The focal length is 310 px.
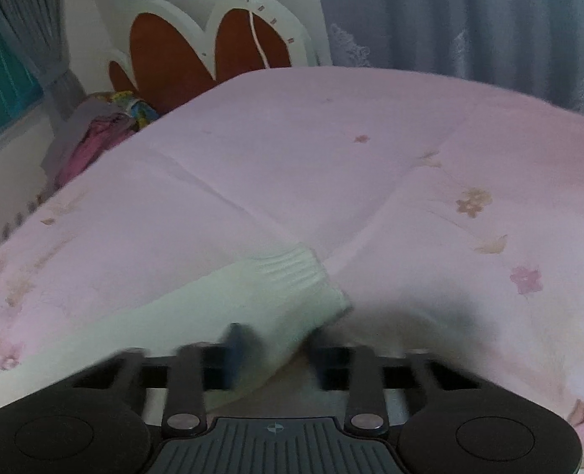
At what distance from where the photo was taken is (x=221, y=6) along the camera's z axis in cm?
68.6

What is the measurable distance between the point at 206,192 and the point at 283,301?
159 mm

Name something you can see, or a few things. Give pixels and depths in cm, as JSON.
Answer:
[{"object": "ribbed cuff", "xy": [301, 268], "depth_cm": 19.1}]

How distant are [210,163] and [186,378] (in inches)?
11.60

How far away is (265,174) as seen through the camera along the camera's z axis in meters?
0.289

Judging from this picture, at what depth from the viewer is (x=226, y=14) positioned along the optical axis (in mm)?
695

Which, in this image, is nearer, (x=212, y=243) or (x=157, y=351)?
(x=157, y=351)

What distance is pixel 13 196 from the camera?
123.8cm

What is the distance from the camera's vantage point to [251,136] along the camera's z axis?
35.9cm

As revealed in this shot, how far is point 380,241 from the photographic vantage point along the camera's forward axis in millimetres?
198

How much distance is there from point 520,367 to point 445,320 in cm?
5.1

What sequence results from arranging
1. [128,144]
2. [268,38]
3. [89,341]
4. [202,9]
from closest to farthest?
[89,341] < [128,144] < [268,38] < [202,9]

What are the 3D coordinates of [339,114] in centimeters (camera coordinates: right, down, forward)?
(5.9, -14.9, 35.6)

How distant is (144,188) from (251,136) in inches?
5.57

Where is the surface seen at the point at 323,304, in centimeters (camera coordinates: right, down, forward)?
(1.8, 3.7, 17.0)

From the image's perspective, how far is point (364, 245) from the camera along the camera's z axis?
19.8 cm

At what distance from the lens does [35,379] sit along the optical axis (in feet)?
0.507

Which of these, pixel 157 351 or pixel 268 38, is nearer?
pixel 157 351
